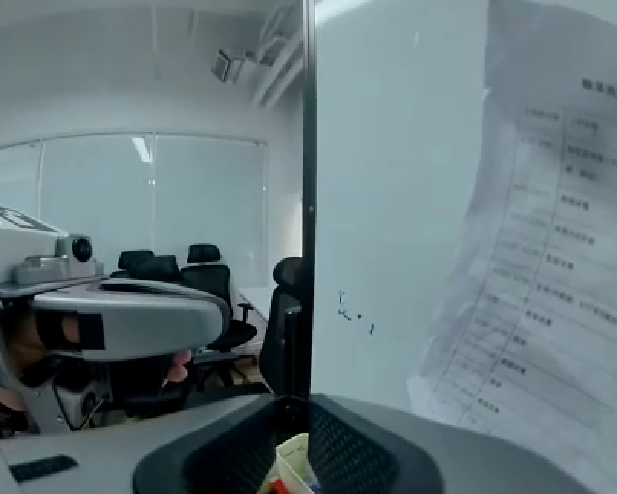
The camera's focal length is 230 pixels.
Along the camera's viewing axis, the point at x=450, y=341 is 0.4 ft out.
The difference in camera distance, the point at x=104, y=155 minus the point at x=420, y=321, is 5.4 ft.
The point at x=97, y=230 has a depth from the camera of 5.8 ft.
